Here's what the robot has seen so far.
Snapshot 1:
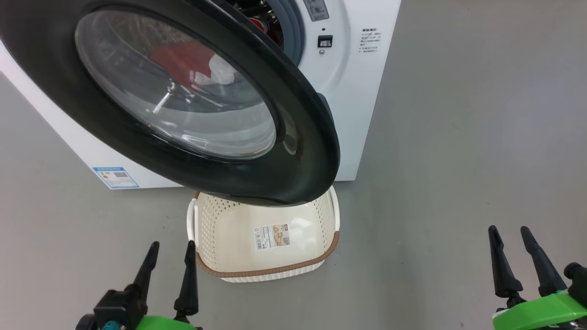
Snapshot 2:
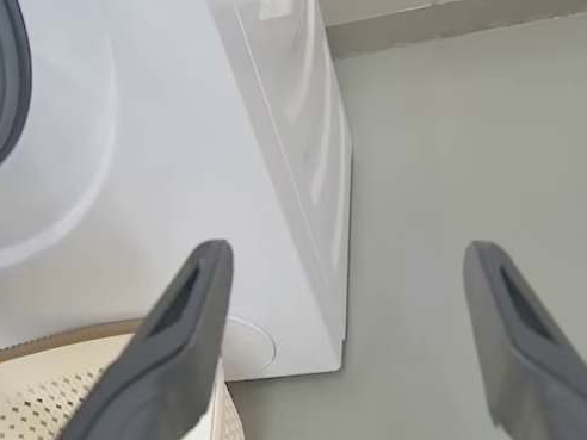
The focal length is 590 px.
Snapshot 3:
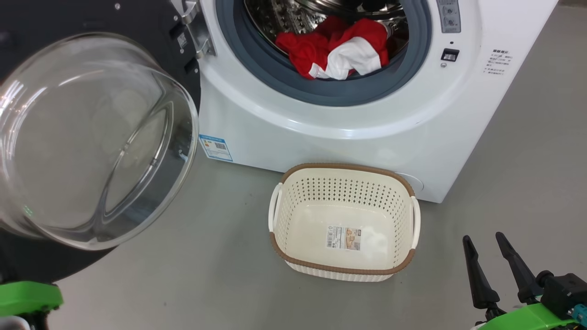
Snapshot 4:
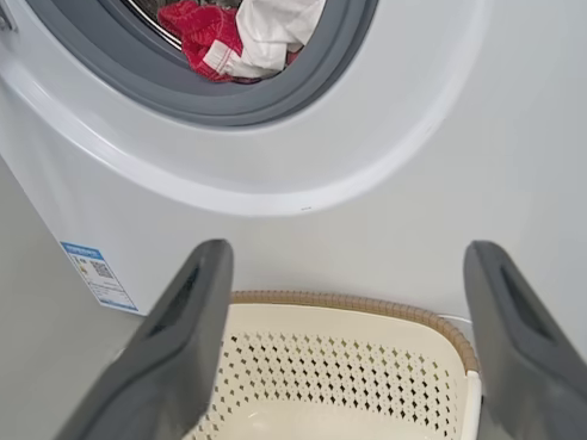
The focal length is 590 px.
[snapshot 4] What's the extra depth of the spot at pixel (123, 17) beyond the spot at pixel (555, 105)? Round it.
The extra depth of the spot at pixel (123, 17) over the spot at pixel (555, 105) is 21 centimeters.
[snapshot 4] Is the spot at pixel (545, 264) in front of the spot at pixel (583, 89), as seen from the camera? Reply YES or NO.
NO
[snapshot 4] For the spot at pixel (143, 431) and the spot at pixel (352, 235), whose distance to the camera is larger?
From the camera's viewpoint, the farther of the spot at pixel (143, 431) and the spot at pixel (352, 235) is the spot at pixel (352, 235).
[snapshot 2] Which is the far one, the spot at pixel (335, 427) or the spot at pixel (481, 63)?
Of the spot at pixel (335, 427) and the spot at pixel (481, 63), the more remote from the camera is the spot at pixel (481, 63).
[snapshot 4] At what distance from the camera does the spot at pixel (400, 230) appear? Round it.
The photo places the spot at pixel (400, 230) at a depth of 44 centimeters.
